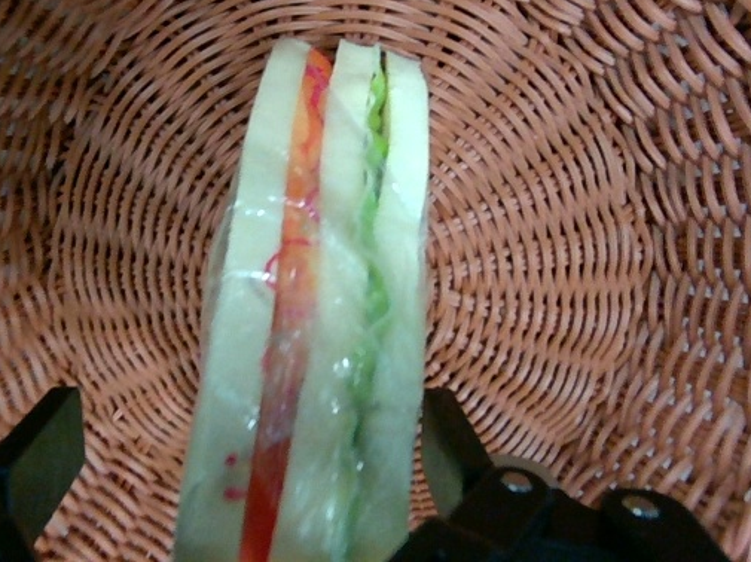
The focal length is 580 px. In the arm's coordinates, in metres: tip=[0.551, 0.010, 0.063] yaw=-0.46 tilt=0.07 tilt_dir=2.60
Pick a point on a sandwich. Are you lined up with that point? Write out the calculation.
Sandwich: pixel (318, 339)
Spot straight below the gripper: (257, 397)
Offset right in the picture ~ 0.018 m
Offset up in the picture ~ 0.029 m
Picture right, in the arm's axes = (cos(yaw), sin(yaw)) = (cos(-0.46), sin(-0.46)) = (0.896, -0.444)
Picture up, in the arm's axes = (-sin(yaw), cos(yaw)) = (0.444, 0.896)
Move = offset right * picture right + offset up * picture up = 0.018 * (0.896, -0.444) + 0.029 * (0.444, 0.896) = (0.029, 0.018) m
New position = tip + move = (0.551, 0.010) + (0.029, 0.018) = (0.580, 0.028) m
Distance to move = sqrt(0.029**2 + 0.018**2) = 0.034 m
Lined up (within 0.02 m)? 0.034 >= 0.02, so no
